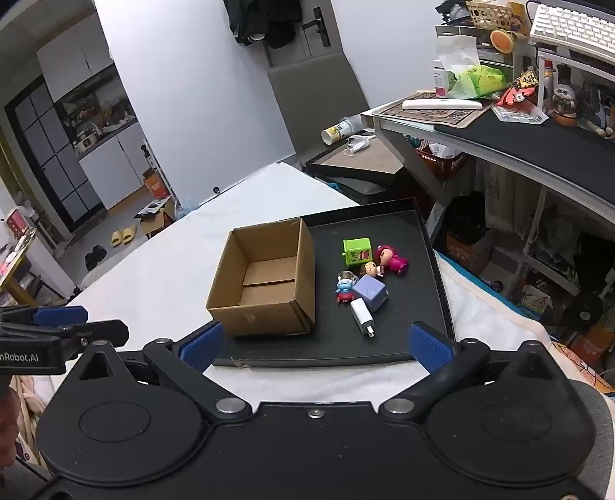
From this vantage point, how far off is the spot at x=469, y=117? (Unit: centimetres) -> It's about 41.1 cm away.
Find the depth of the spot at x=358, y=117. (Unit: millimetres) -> Maybe 1028 mm.
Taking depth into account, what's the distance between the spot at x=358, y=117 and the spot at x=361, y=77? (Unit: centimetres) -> About 20.3 cm apart.
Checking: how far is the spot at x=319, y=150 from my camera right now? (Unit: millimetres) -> 1047 mm from the camera.
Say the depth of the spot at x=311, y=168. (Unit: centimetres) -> The depth is 88.8 cm.
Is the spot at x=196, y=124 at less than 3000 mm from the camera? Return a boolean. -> true
